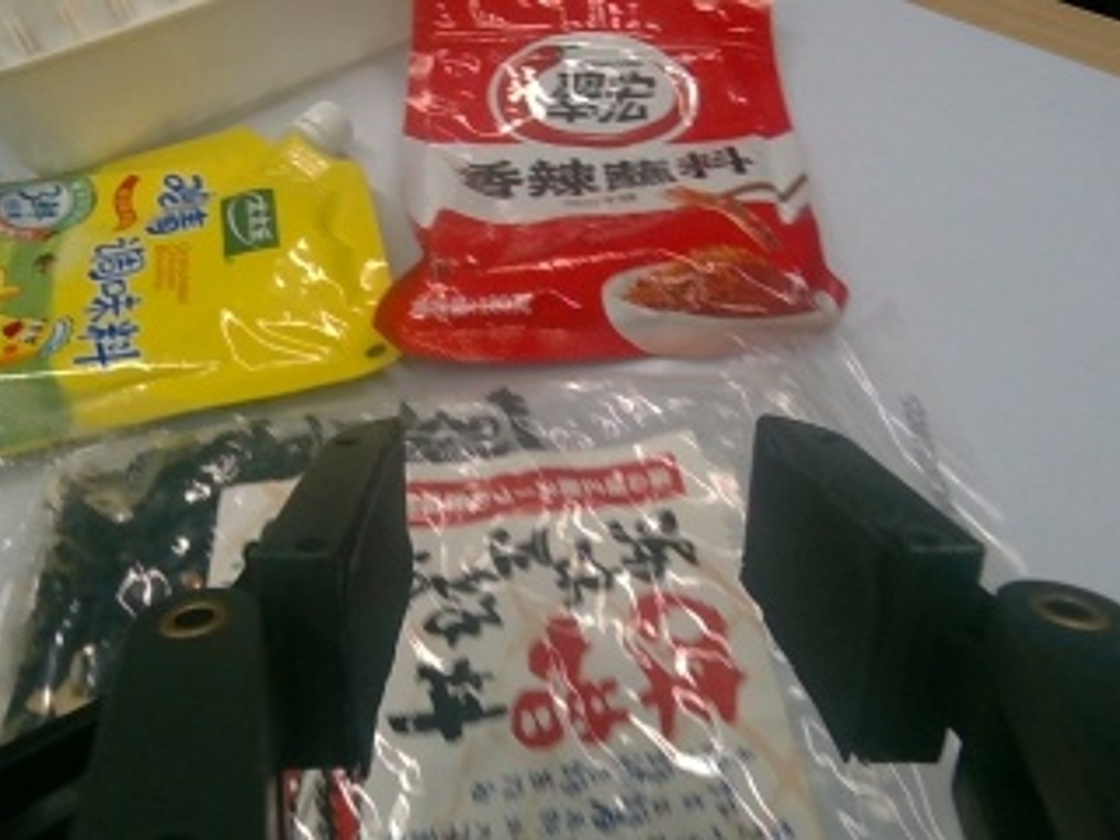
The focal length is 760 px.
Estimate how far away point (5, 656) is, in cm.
19.6
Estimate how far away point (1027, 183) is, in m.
0.289
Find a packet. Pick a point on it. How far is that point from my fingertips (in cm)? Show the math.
Where the fingertips would meet: at (573, 464), depth ≈ 11.2 cm
Packet: at (614, 222), depth ≈ 26.1 cm
Forward = object depth − fingertip depth = 26.1 − 11.2 = 14.9 cm
Right of the fingertips ≈ 2.6 cm
Down from the fingertips ≈ -7.4 cm
Straight-line distance = √(forward² + right² + down²) = √(14.9² + 2.6² + (-7.4)²) = 16.8 cm
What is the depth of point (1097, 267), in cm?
26.1
